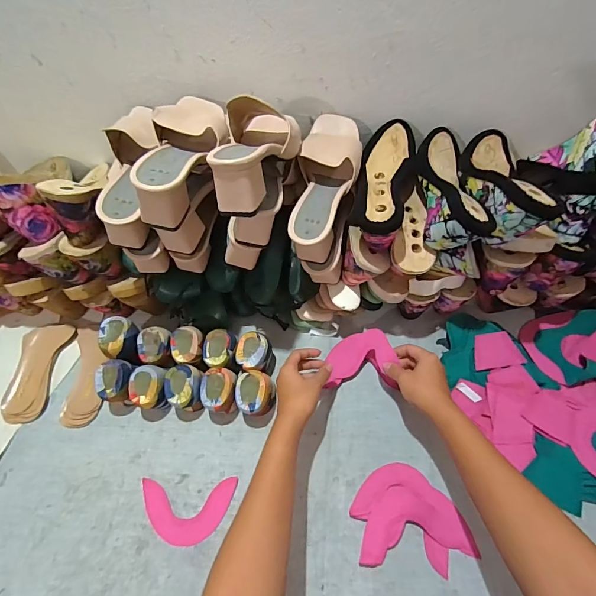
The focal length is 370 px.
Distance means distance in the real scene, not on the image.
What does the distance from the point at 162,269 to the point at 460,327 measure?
0.475 metres

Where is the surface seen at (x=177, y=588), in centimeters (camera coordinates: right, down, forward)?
(-15.0, 36.2, 46.0)

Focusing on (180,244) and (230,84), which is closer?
(180,244)

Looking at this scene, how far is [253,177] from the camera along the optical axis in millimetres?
396

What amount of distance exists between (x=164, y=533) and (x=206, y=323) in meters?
0.301

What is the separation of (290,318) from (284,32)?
0.413m

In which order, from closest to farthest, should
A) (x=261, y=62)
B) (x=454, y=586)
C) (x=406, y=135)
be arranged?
(x=454, y=586)
(x=261, y=62)
(x=406, y=135)

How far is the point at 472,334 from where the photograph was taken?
58.7 centimetres

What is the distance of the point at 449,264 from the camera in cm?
53.1

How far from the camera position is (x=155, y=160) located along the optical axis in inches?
16.76

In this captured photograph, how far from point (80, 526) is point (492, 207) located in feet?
2.252

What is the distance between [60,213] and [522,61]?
65.6cm

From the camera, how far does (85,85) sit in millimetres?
538

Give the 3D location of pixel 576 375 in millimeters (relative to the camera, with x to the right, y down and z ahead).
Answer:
(431, 120, 572)

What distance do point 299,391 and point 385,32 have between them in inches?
18.75

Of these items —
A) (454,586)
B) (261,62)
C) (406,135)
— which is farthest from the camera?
(406,135)

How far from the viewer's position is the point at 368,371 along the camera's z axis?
1.974ft

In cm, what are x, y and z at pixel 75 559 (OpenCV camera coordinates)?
(-28.7, 33.7, 47.6)

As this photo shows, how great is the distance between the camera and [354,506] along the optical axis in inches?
19.50

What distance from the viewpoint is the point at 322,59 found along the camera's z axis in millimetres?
505

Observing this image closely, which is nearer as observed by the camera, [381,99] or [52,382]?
[381,99]

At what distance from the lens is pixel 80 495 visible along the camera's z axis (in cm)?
52.2

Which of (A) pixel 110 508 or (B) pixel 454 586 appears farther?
(A) pixel 110 508
